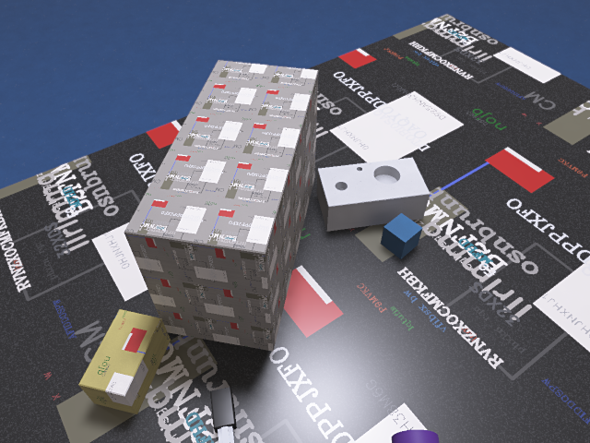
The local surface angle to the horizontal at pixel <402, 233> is 1°.
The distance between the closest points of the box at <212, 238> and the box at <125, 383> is 0.006 meters.
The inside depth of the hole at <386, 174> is 0.013 meters.
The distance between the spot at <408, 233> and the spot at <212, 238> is 0.230 meters.
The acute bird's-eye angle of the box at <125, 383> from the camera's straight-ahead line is 14°.
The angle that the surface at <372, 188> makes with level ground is 0°.
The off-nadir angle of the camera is 41°.
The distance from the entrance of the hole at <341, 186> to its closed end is 0.010 meters.
